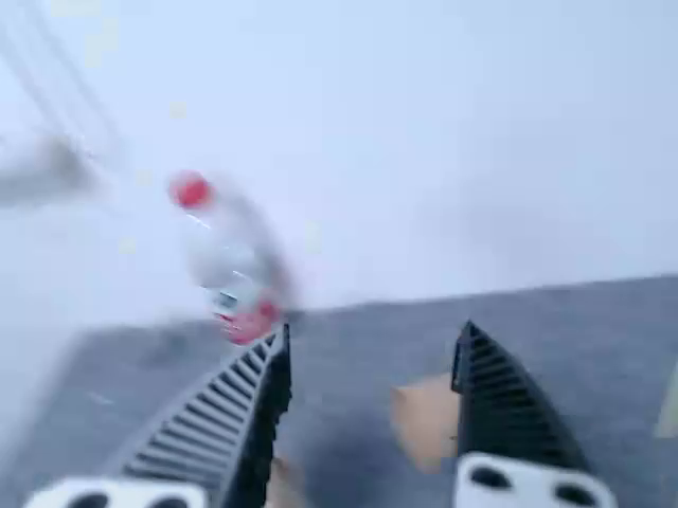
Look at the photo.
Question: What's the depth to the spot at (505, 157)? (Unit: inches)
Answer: ~16.5 inches

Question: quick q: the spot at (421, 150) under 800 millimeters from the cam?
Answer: yes

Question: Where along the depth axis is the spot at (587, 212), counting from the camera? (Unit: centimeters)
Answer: ~45.5 centimeters

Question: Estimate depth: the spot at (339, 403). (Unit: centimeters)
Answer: ~45.7 centimeters

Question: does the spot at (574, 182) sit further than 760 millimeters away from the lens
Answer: no

